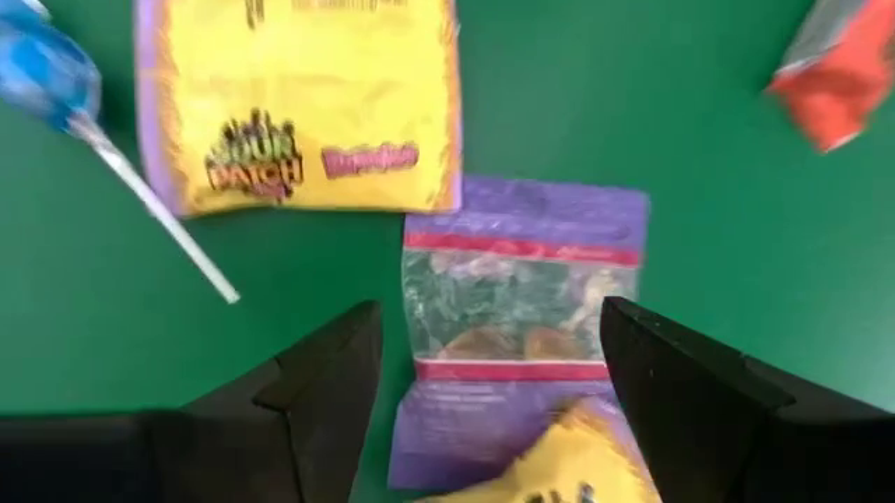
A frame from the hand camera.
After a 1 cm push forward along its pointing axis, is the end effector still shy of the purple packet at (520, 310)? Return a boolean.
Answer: true
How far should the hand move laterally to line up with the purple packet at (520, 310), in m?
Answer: 0.011 m to the right
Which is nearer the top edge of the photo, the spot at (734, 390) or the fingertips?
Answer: the fingertips
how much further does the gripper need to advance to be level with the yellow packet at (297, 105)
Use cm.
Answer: roughly 2.5 cm
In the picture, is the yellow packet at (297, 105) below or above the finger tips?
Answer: above
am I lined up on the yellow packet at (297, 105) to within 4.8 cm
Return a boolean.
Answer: false
